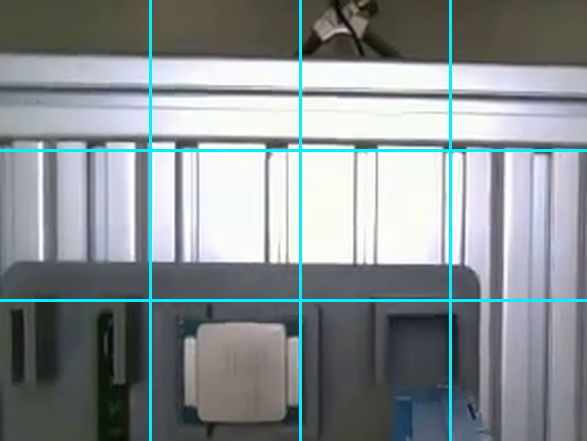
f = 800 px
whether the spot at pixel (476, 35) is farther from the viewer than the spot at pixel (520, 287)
yes

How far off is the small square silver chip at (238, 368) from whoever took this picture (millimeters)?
336

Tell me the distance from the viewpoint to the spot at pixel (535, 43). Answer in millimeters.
1172

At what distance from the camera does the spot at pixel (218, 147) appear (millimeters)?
364

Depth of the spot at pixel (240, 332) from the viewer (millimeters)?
338

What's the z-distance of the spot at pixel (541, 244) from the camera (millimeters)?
351

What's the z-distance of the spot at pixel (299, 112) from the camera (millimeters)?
362

